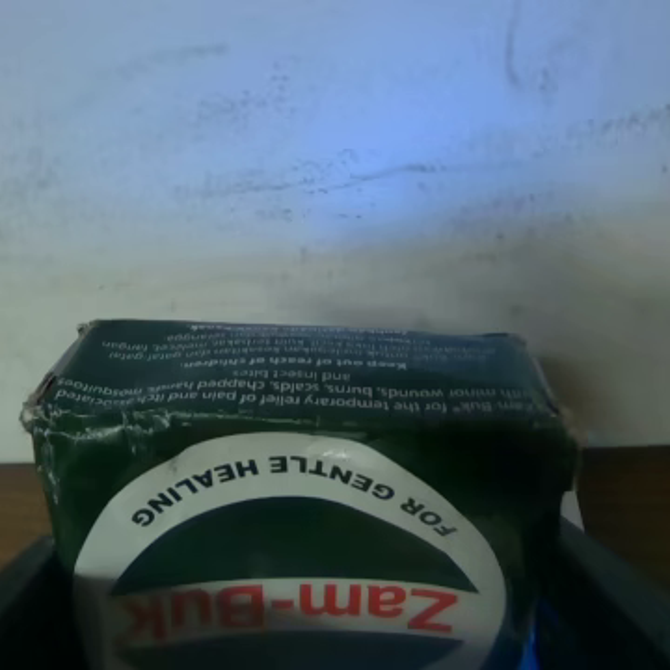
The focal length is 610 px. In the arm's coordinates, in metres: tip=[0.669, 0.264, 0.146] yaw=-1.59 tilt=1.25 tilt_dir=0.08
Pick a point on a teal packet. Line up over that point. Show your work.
Teal packet: pixel (309, 475)
Spot straight below the gripper: (283, 554)
Offset right in the picture: about 0.013 m
Offset up in the picture: about -0.007 m (measured in the arm's xy plane; from this camera angle, the point appears above the landing spot)
Picture right, in the arm's axes = (cos(yaw), sin(yaw)) = (cos(-1.59), sin(-1.59)) = (-0.019, -1.000)
Picture up, in the arm's axes = (-sin(yaw), cos(yaw)) = (1.000, -0.019)
Move = offset right * picture right + offset up * picture up = 0.013 * (-0.019, -1.000) + (-0.007) * (1.000, -0.019) = (-0.007, -0.013) m
New position = tip + move = (0.669, 0.264) + (-0.007, -0.013) = (0.662, 0.251) m
Length of the move = sqrt((-0.007)^2 + (-0.013)^2) = 0.015 m
Already lined up (within 0.02 m)? 0.015 < 0.02, so yes
